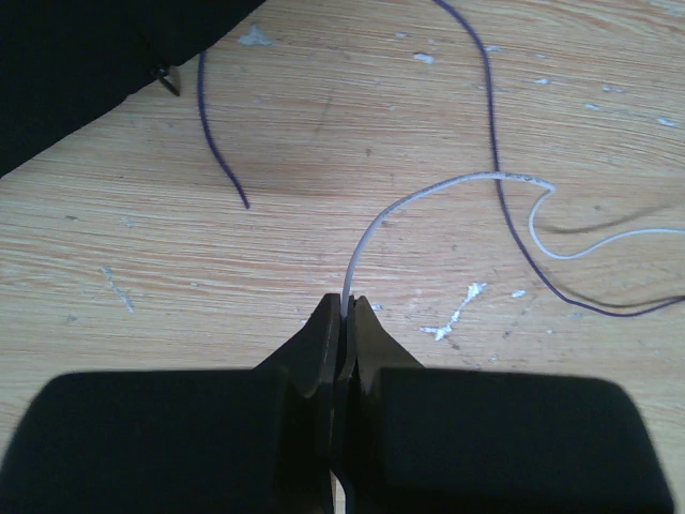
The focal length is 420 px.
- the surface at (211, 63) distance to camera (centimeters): 16
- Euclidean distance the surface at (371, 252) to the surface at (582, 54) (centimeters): 12
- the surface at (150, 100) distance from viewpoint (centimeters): 16
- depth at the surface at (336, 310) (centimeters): 12
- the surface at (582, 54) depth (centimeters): 17
